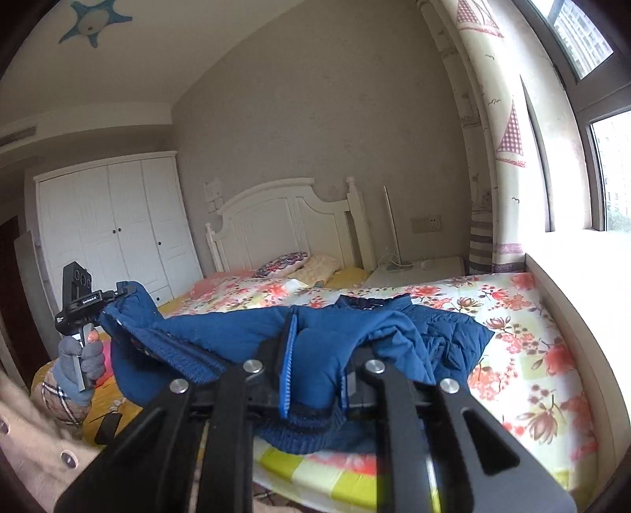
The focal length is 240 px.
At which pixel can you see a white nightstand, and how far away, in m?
(417, 272), 1.168 m

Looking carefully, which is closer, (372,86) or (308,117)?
(372,86)

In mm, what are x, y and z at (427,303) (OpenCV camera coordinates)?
(293, 114, 576)

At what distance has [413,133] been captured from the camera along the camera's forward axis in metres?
1.141

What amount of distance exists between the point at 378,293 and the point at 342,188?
0.906m

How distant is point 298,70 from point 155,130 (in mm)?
2014

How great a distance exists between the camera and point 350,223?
1.470m

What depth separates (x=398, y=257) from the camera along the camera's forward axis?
136.4 centimetres

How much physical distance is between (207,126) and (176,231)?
45.28 inches

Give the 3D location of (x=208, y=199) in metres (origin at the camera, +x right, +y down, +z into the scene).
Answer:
(-1.019, -0.570, 2.119)

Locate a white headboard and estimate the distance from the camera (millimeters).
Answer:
(284, 220), 1708 millimeters

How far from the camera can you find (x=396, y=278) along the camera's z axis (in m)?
1.181

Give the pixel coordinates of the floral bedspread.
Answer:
(532, 347)

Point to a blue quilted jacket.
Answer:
(355, 336)

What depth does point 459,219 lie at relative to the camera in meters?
1.165

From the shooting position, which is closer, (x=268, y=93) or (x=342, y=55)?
(x=342, y=55)

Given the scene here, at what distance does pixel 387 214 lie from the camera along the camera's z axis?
1.366 meters

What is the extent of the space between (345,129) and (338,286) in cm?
94.5

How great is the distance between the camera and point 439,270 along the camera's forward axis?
1111 millimetres

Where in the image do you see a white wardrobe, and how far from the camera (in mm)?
(114, 225), 1729 mm

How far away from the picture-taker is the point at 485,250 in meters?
0.861
